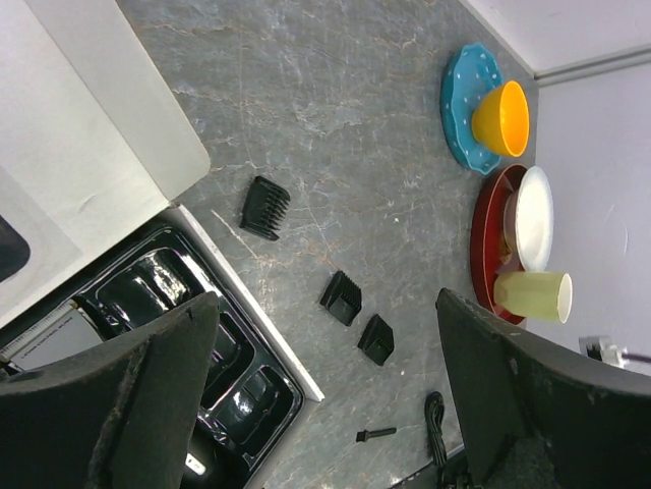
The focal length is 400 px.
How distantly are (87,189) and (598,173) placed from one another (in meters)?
0.914

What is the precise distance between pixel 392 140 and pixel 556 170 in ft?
1.822

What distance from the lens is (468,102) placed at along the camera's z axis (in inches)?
24.09

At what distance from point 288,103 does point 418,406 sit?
0.440m

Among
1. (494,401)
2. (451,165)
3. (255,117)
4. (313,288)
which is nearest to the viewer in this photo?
(494,401)

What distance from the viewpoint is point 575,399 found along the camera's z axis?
0.064 m

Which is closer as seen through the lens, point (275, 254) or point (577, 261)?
point (275, 254)

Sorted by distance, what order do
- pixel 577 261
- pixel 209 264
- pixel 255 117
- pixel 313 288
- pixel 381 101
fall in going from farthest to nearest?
pixel 577 261 > pixel 381 101 > pixel 313 288 > pixel 255 117 > pixel 209 264

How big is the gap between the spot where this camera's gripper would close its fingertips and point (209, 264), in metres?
0.146

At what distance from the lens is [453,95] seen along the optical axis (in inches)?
22.28

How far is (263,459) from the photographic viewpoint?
1.012 ft

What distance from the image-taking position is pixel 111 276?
0.230 meters

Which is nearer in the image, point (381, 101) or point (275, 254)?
point (275, 254)

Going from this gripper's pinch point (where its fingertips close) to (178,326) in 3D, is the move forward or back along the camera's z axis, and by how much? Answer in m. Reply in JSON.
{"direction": "back", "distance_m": 0.041}

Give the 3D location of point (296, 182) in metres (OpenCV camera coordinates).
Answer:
(-0.034, -0.061, 0.391)

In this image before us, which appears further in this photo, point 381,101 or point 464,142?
point 464,142

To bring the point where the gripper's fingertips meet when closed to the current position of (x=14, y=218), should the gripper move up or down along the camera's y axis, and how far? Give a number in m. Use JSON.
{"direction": "up", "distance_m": 0.032}

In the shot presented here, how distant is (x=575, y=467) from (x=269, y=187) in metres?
0.319

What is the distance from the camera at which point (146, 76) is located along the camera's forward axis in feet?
0.612

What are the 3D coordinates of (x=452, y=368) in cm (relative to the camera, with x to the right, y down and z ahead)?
(3.9, 3.9, 12.8)

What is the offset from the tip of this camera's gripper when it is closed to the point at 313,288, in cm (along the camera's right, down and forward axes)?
(-1.6, 2.6, 26.4)

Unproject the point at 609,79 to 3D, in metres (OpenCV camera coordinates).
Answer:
(0.570, -0.339, 0.807)

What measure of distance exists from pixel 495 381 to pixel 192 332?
0.085 m

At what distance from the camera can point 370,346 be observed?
465 millimetres

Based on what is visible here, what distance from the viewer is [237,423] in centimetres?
29.8

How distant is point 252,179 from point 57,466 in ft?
1.009

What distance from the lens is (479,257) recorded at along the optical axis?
0.642 metres
